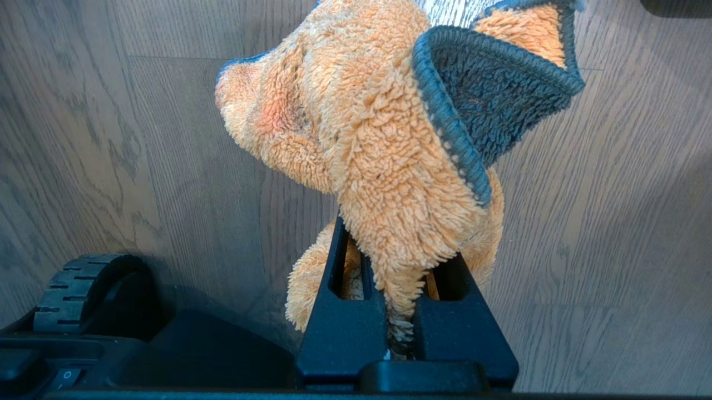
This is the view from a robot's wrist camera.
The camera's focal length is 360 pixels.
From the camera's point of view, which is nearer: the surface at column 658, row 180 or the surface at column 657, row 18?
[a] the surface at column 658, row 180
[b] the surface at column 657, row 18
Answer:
b
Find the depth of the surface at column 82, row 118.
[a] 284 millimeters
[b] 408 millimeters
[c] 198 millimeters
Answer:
b
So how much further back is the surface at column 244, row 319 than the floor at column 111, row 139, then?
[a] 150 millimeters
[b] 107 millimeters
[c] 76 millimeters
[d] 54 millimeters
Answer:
b
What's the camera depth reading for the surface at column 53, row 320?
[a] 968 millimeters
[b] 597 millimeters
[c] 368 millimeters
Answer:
c
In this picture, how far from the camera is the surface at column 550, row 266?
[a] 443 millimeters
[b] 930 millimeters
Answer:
a
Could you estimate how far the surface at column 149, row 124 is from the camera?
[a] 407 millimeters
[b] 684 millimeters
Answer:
a
